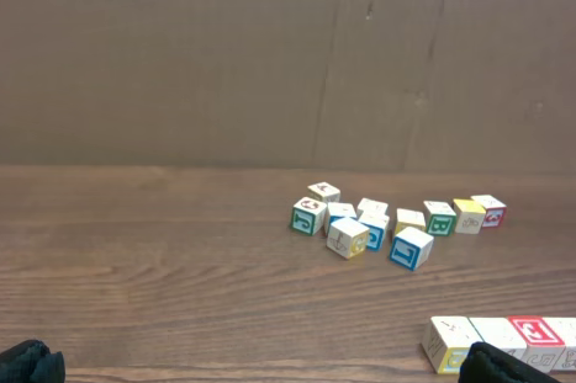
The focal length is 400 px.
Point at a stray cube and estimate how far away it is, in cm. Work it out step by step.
Location: (450, 336)
Edge pixels: (431, 364), (464, 316)
Span in the image = √((464 − 431)² + (364 − 316)²) = 58 px
Physical span ≈ 4.5 cm
Distance = focal length × physical span / span in the image = 400 × 4.5 / 58 = 31.0 cm
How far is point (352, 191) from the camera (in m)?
0.567
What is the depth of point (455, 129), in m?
0.615
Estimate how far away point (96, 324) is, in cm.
32.4
